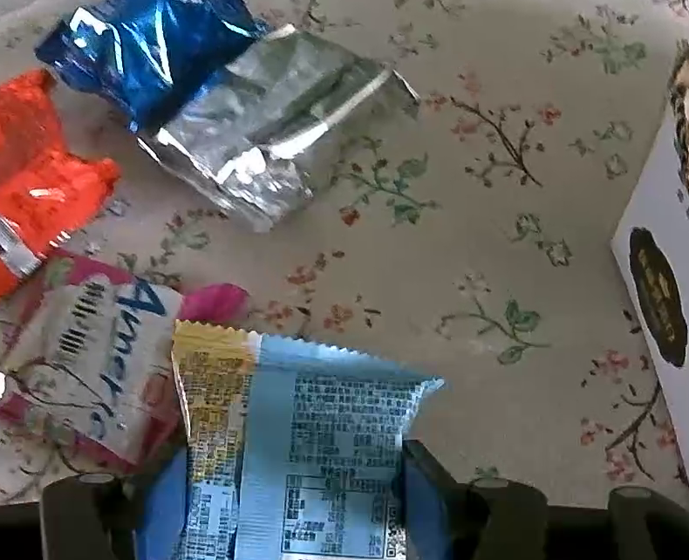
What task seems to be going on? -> Picking up a wrapped packet
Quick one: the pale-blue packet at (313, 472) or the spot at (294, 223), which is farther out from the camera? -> the spot at (294, 223)
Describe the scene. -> Several shiny wrapped packets in blue, silver, orange, and pink and white lie on a pale cloth with a floral print. A black gripper at the bottom has a pale-blue and yellow packet between its jaws. Part of a white box with a dark oval label shows at the right edge.
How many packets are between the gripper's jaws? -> There is one packet between the jaws.
